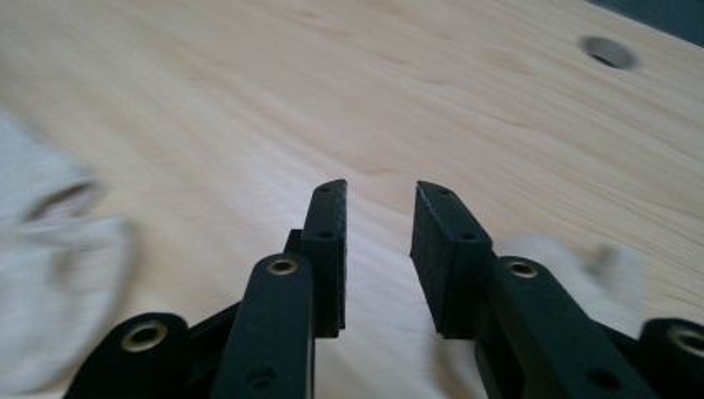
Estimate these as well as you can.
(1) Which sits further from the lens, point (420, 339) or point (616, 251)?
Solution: Point (616, 251)
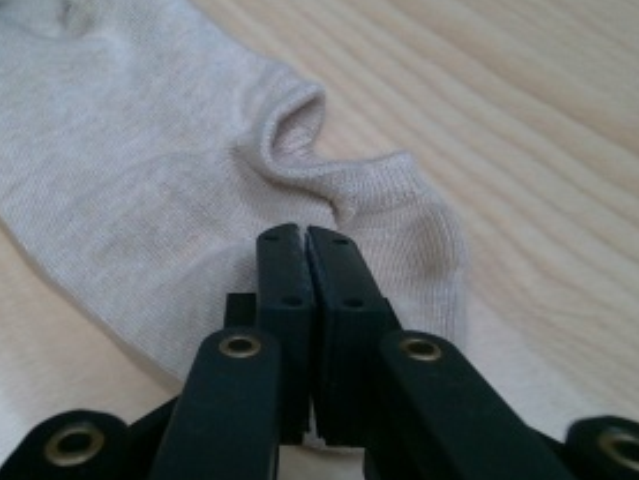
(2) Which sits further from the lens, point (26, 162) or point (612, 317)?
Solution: Point (612, 317)
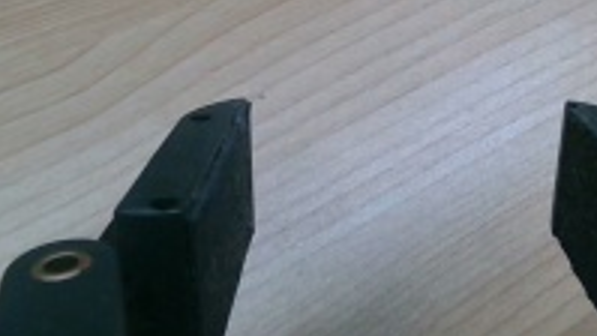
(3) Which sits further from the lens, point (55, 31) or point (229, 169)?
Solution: Point (55, 31)
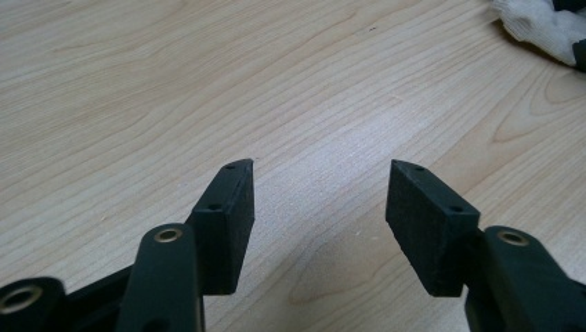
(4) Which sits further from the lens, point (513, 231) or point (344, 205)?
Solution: Point (344, 205)
